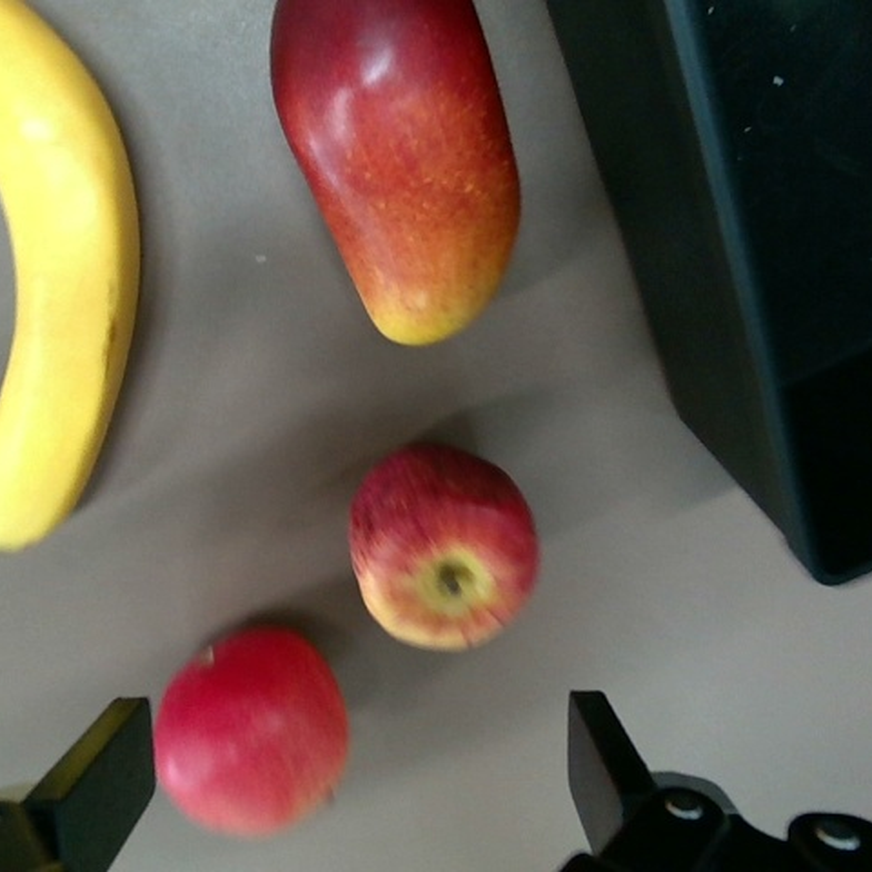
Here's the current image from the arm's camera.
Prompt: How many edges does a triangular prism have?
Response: Nine

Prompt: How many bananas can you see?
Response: One

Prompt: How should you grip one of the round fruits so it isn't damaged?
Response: Gently, around its sides, without squeezing hard

Prompt: How far left or right of the fingertips is the apple located at (444, 547)? A rough figure will do.
Response: Right 2 cm.

Prompt: Tell me the sideways offset of the spot located at (253, 729) relative to the end effector. A rough figure will do.
Response: Left 5 cm.

Prompt: Estimate how much forward motion is left before the fingertips draw level with the apple located at (444, 547). A rough figure will do.
Response: Around 8 cm.

Prompt: Please estimate how far the spot located at (253, 729) lies ahead of the gripper tips along its pointing axis. A rough figure will do.
Response: Around 10 cm.

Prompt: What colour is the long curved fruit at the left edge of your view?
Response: Yellow

